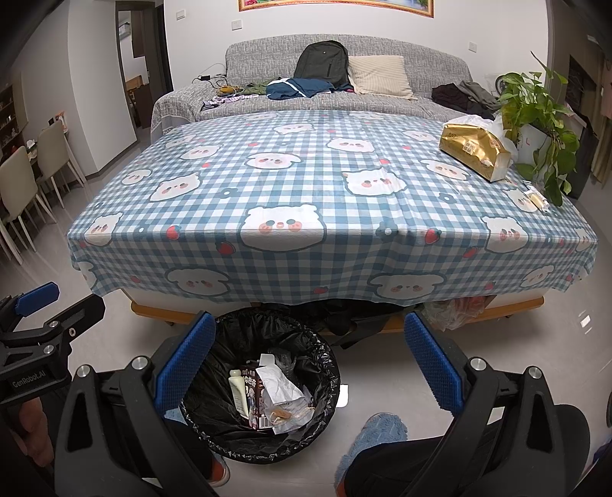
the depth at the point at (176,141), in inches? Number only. 21.9
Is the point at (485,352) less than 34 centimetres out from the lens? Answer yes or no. No
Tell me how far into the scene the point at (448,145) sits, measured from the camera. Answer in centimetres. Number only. 43.3
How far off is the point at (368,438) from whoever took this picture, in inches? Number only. 16.0
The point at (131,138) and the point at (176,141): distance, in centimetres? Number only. 277.4
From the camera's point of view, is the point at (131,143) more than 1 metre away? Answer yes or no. Yes
